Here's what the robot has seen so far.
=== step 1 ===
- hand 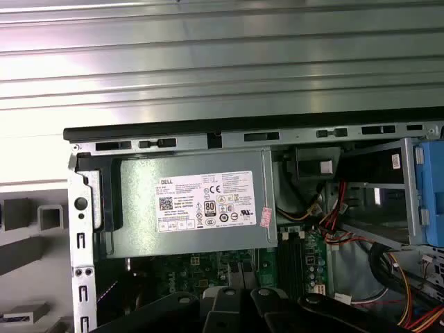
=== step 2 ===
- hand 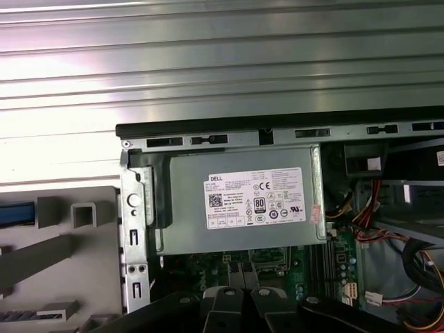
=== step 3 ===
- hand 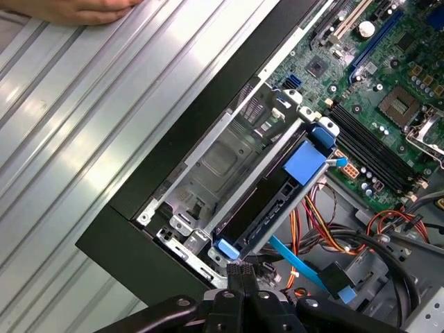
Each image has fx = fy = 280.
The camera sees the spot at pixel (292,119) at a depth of 8.3 in.
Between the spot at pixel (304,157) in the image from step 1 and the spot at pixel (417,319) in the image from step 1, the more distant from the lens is the spot at pixel (417,319) in the image from step 1.
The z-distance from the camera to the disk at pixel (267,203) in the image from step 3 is 7.9 in.
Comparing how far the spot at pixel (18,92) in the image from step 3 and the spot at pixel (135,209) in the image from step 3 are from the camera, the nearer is the spot at pixel (135,209) in the image from step 3.
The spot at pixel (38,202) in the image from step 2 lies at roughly 12.9 in from the camera.
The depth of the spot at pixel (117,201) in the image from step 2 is 14.6 in.
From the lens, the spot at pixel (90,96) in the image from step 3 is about 13.8 in away.
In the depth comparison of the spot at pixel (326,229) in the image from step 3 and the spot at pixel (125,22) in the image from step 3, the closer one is the spot at pixel (326,229) in the image from step 3.
